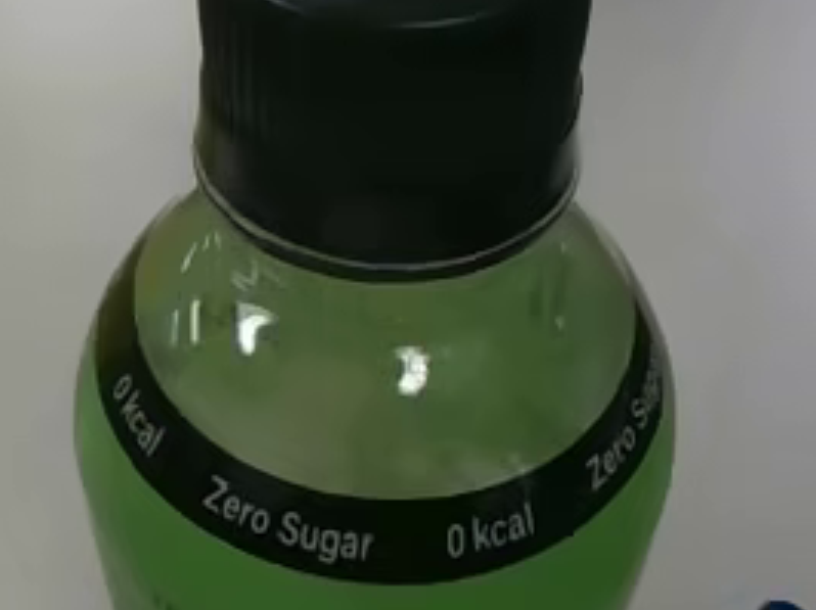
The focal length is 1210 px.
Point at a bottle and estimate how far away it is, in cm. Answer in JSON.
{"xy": [372, 470], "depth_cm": 10.1}
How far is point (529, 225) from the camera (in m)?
0.096
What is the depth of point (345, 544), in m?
0.102
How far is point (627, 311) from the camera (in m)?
0.114
